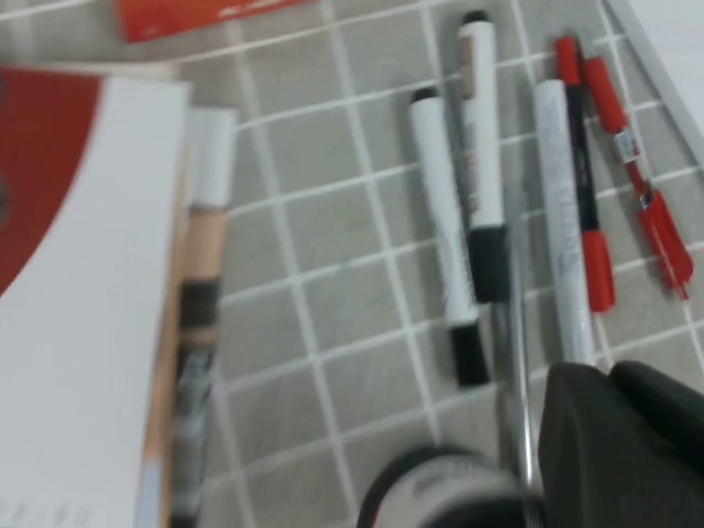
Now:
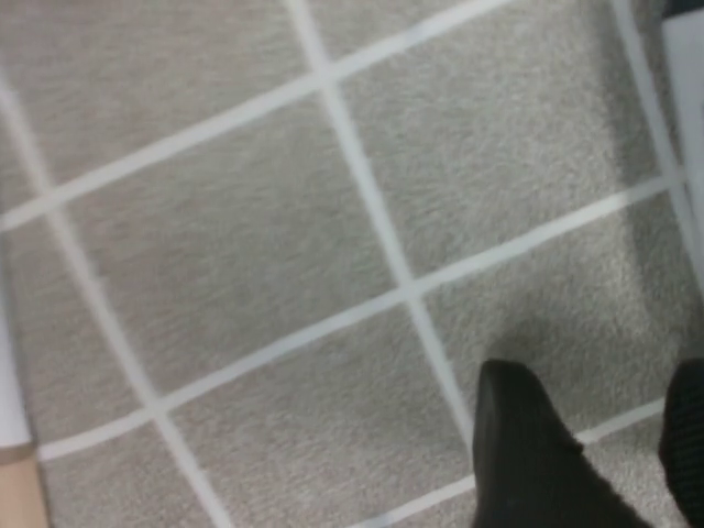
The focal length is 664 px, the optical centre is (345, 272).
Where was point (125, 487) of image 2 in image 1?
[254, 239]
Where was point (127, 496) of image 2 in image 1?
[254, 243]
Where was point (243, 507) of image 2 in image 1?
[296, 256]
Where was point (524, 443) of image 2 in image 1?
on the gripper
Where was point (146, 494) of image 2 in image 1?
[261, 243]
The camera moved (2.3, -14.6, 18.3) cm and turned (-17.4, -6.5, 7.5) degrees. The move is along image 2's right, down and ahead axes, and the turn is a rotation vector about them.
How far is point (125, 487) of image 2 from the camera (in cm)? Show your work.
In image 1: (254, 239)
Lens distortion: small
Without the rotation = (254, 239) rotated by (17.4, 6.5, -7.5) degrees = (310, 37)
Shift in y = 37 - 487 = -450 px
Pixels from centre = 37 - 272 = -235 px
Depth = (focal length × move down - pixels from centre × move ahead) / shift = (664 × (-14.6) - (-235) × 18.3) / (-450) = (-9694.4 - (-4300.5)) / (-450) = -5393.9 / (-450) = 12.0 cm
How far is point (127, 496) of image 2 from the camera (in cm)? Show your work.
In image 1: (254, 243)
Lens distortion: small
Without the rotation = (254, 243) rotated by (17.4, 6.5, -7.5) degrees = (310, 41)
Shift in y = 41 - 496 = -455 px
Pixels from centre = 41 - 272 = -231 px
Depth = (focal length × move down - pixels from centre × move ahead) / shift = (664 × (-14.6) - (-231) × 18.3) / (-455) = (-9694.4 - (-4227.3)) / (-455) = -5467.1 / (-455) = 12.0 cm
